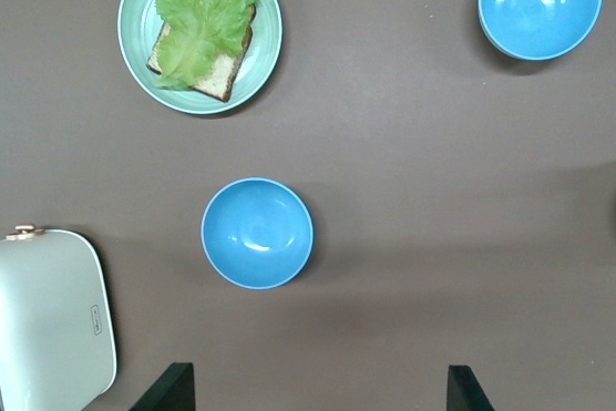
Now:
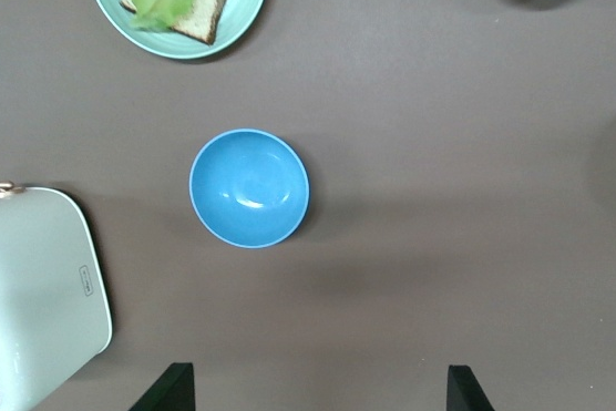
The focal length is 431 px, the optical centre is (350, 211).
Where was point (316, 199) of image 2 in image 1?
[319, 244]
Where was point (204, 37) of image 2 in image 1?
[220, 95]
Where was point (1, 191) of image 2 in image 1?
[23, 232]
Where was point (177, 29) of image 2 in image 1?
[197, 88]
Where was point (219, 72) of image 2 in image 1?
[233, 126]
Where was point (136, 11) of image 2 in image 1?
[161, 72]
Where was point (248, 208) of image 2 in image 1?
[255, 251]
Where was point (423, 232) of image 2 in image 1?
[420, 275]
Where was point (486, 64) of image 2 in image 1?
[476, 122]
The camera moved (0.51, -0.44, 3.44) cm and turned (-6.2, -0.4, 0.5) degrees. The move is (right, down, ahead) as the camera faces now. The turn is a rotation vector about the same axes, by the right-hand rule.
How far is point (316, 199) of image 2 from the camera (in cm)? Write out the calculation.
Same point in image 1: (319, 244)
Lens distortion: small
With the camera's turn undone = (319, 244) rotated by (6.2, 0.4, -0.5) degrees = (322, 198)
Disparity in x = 322 − 316 = 6 px, too small to triangulate
Estimated depth ≈ 52.9 cm
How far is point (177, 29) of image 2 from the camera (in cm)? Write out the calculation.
Same point in image 1: (197, 88)
Lens distortion: small
With the camera's turn undone = (197, 88) rotated by (6.2, 0.4, -0.5) degrees = (193, 38)
Disparity in x = 193 − 177 = 16 px
Pixels from centre = 193 − 350 = -157 px
Depth = (focal length × move right − pixels from centre × move ahead) ÷ disparity = (431 × 0.51 − (-157) × 3.44) ÷ 16 = (219.81 − (-540.08)) ÷ 16 = 759.89 ÷ 16 = 47.5 cm
